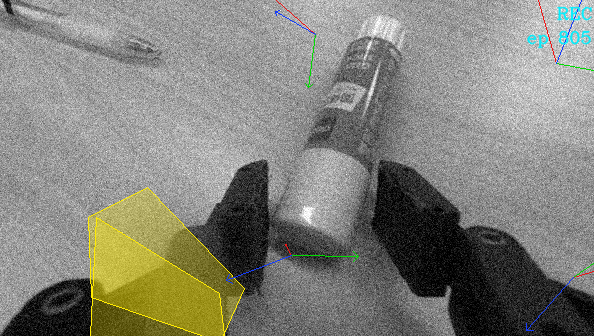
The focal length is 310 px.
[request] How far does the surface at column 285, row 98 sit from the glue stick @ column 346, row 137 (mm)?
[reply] about 51 millimeters
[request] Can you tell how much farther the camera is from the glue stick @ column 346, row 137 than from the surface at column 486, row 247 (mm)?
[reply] about 32 millimeters
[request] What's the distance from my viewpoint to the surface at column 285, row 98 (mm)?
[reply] about 136 millimeters
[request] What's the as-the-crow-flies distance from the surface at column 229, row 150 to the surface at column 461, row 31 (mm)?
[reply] about 133 millimeters
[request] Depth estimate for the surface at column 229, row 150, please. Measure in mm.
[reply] about 124 millimeters
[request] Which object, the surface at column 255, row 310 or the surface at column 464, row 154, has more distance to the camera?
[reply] the surface at column 464, row 154
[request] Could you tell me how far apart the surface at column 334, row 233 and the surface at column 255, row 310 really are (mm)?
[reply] about 38 millimeters
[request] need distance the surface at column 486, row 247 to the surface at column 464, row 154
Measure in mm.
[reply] about 68 millimeters
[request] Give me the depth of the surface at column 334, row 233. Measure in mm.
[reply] about 84 millimeters
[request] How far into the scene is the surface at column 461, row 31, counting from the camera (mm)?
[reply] about 156 millimeters
